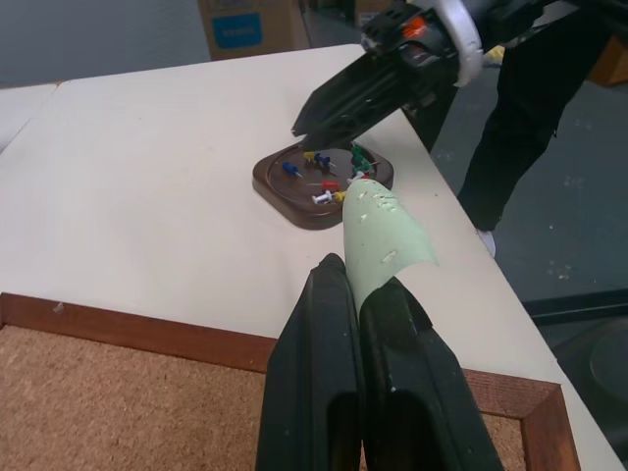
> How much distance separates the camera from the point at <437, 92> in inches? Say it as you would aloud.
nine inches
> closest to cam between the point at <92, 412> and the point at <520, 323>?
the point at <92, 412>
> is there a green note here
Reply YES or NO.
YES
